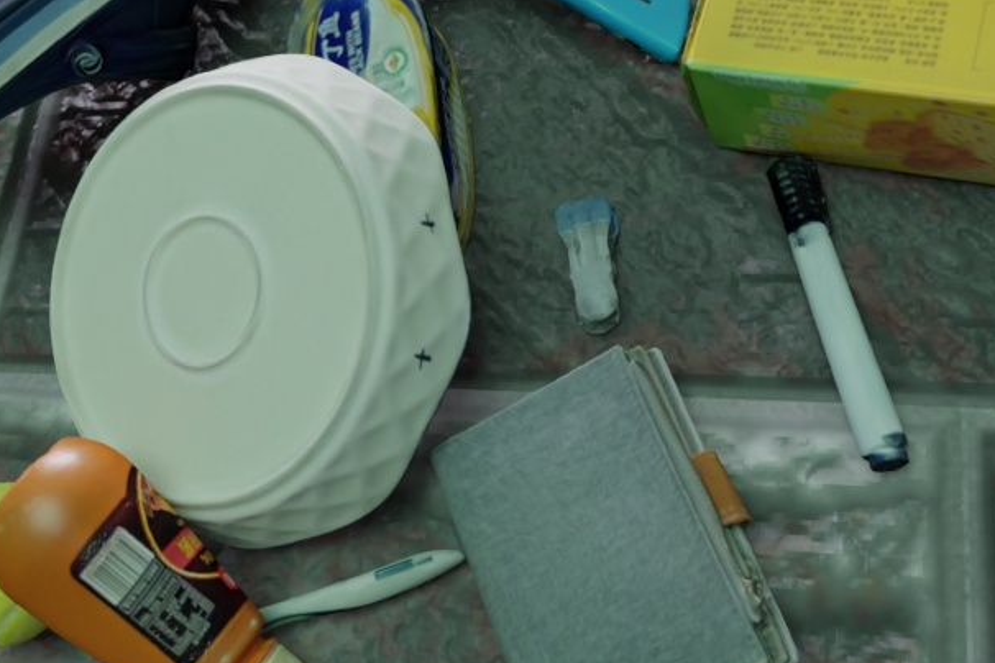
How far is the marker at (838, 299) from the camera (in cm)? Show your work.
Opposite edges: (786, 155), (891, 470)
True size across the line of sight ~ 12.8 cm
Size in the image = sqrt((891 - 786)**2 + (470 - 155)**2) = 332 px
Focal length ~ 1510 px
Depth = focal length * true size / size in the image = 1510 * 12.8 / 332 = 58.2 cm
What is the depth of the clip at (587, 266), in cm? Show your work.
Opposite edges: (581, 199), (608, 332)
True size across the line of sight ~ 5.6 cm
Size in the image = sqrt((608 - 581)**2 + (332 - 199)**2) = 136 px
Depth = focal length * true size / size in the image = 1510 * 5.6 / 136 = 62.2 cm
